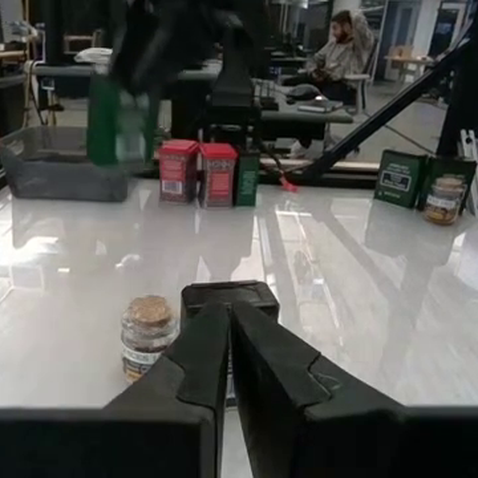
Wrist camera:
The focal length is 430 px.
**Question:** Is the gripper currently to the right of the cork-topped jar at (149,320), so that it must move left?
**Answer:** yes

**Question:** Would a 20 centimeters advance of the TCP along its approach vector fall short of the cork-topped jar at (149,320)?
**Answer:** no

**Question:** The cork-topped jar at (149,320) relative to the end effector axis, up/down, as seen from the wrist camera? A rough figure will do.
**Answer:** down by 9 centimeters

